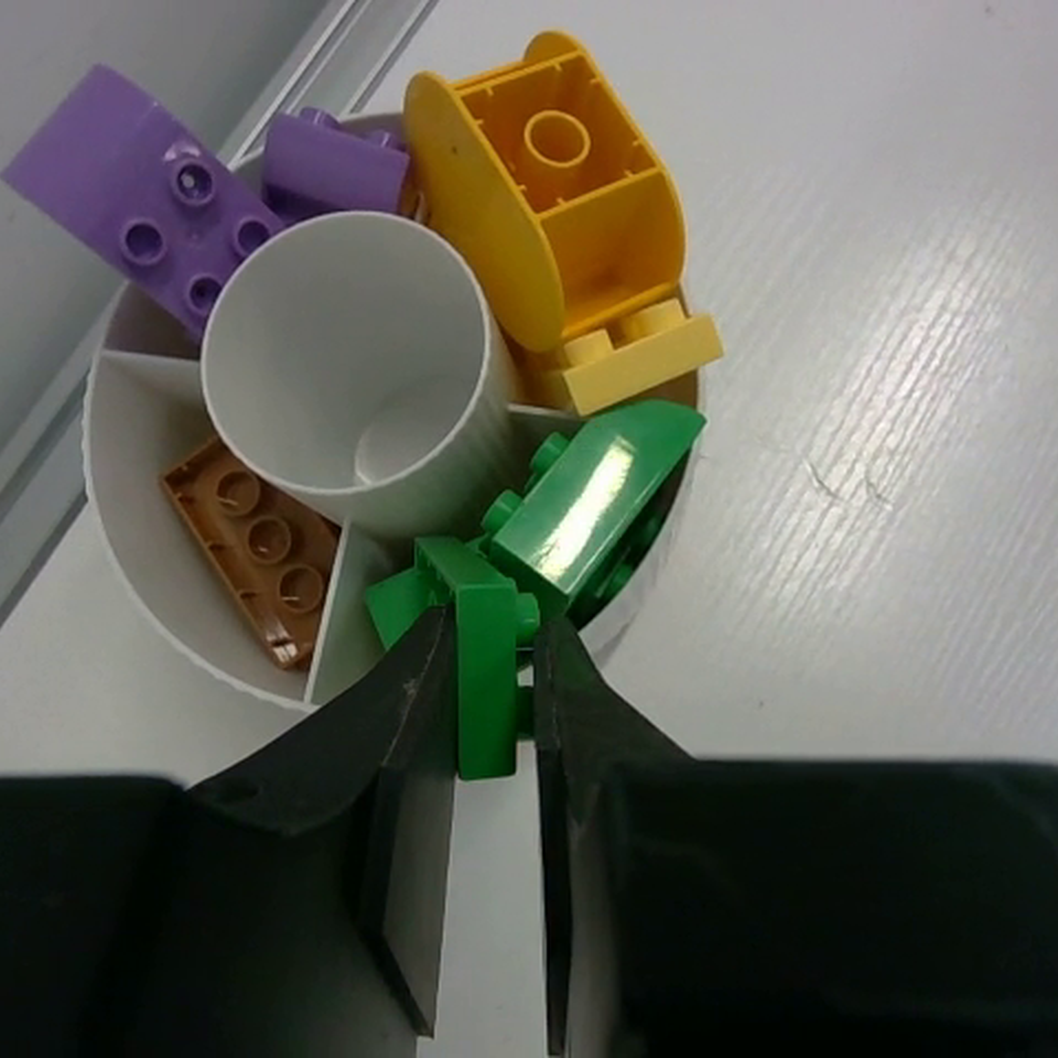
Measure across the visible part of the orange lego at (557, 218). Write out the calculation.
Actual size ≈ 5.3 cm
Endpoints: (489, 72), (607, 324)
Apparent size = √((607 - 489)² + (324 - 72)²) = 278 px
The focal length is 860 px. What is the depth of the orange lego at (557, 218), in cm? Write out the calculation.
Depth = focal length × actual size / apparent size = 860 × 5.3 / 278 = 16.4 cm
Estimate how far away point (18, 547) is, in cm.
33.0
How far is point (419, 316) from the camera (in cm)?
20.8
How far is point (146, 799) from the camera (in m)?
0.039
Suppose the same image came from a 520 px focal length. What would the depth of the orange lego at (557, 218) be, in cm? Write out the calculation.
Depth = focal length × actual size / apparent size = 520 × 5.3 / 278 = 9.9 cm
